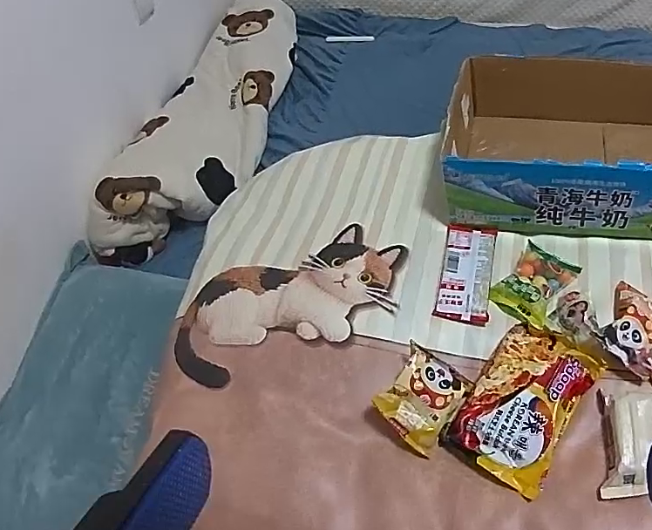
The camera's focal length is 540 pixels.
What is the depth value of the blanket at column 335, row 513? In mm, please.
470 millimeters

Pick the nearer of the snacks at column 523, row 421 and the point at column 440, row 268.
the snacks at column 523, row 421

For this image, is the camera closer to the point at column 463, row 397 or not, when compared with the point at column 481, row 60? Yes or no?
yes

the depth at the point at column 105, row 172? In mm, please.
1156 millimeters

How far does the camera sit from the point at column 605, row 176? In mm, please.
513 millimeters

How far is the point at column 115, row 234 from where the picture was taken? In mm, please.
1128 millimeters

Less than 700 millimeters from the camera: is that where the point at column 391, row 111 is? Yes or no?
no

